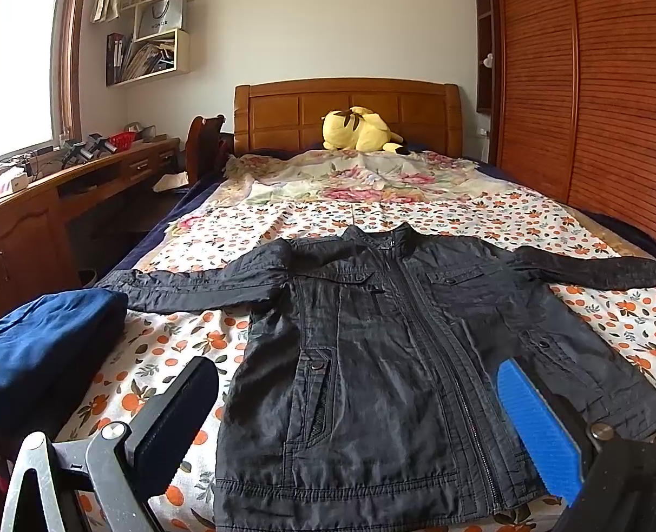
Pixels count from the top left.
Distance between the yellow plush toy @ column 360, row 130 and the black jacket @ column 392, row 365 please
Reply in plain English.
approx 159.8 cm

Distance between the bed @ column 636, row 316 and pixel column 473, row 155 please
Reply in plain English.
approx 188.7 cm

Distance between pixel column 595, row 378 and pixel column 588, row 144 please
Reply in plain English.
approx 106.8 cm

Distance between pixel column 306, row 316 and pixel column 542, row 77 please
Reply in plain English.
approx 149.8 cm

Distance between pixel column 177, row 427 and pixel column 263, row 523 please
Reply in plain English.
approx 18.9 cm

Which is nearer in depth, the black jacket @ column 392, row 365 or pixel column 542, row 77? Reply in plain English.
It's the black jacket @ column 392, row 365.

